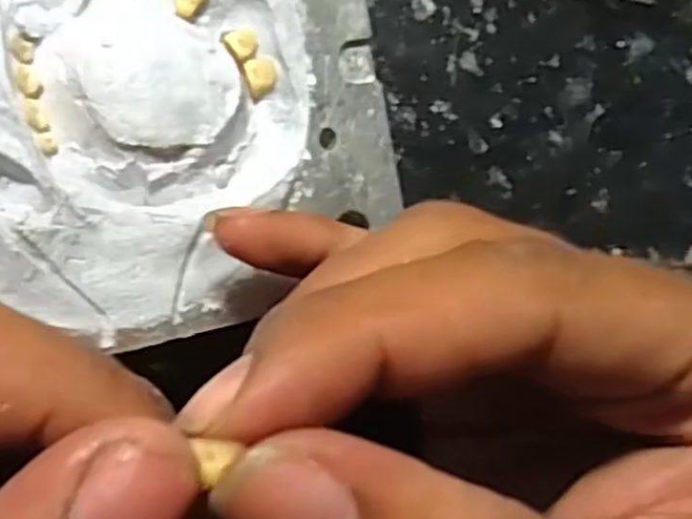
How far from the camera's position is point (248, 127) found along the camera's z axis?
0.178 metres

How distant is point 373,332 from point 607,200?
6.71 inches

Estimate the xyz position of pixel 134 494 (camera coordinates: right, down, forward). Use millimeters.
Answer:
(-23, 25, 76)

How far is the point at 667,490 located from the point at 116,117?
0.118 m

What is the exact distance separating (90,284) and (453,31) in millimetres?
137

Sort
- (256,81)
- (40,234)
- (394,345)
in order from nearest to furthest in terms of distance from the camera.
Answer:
1. (394,345)
2. (40,234)
3. (256,81)

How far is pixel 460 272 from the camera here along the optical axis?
0.321ft

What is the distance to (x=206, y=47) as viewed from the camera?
16.2 centimetres

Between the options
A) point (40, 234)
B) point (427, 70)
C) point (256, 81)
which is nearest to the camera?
point (40, 234)

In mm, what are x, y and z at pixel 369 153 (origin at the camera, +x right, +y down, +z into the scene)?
(4, -25, 184)

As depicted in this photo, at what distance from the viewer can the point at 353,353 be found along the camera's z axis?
3.52 inches

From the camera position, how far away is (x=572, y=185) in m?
0.240

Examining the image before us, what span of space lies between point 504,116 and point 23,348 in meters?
0.180

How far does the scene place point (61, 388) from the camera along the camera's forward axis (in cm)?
8.2

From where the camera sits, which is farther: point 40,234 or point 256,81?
point 256,81

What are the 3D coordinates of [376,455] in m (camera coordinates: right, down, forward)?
(0.003, 0.024, 0.088)

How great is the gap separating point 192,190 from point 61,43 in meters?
0.041

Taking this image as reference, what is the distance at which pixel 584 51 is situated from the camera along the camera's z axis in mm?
243

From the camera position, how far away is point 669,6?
25.2cm

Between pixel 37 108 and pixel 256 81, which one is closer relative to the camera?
pixel 37 108

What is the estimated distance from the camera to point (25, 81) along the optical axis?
0.149m

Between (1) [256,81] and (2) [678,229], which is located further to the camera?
(2) [678,229]

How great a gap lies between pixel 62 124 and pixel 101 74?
0.014m
